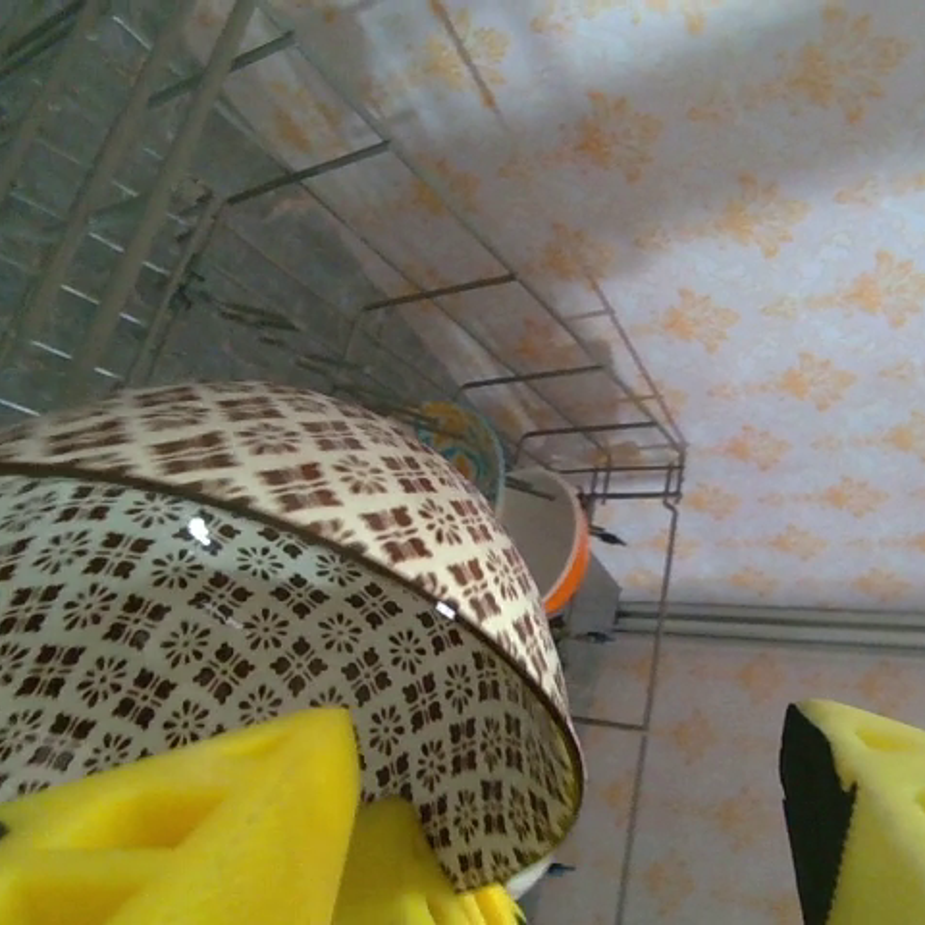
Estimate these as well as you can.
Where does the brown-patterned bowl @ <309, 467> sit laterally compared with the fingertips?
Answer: Left: 0.034 m
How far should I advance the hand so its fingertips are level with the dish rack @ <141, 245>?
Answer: About 0.101 m
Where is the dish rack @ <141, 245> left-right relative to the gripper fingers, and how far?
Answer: Left: 0.096 m
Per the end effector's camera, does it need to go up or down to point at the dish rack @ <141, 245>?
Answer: Up
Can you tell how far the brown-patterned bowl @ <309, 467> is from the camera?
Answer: About 0.096 m
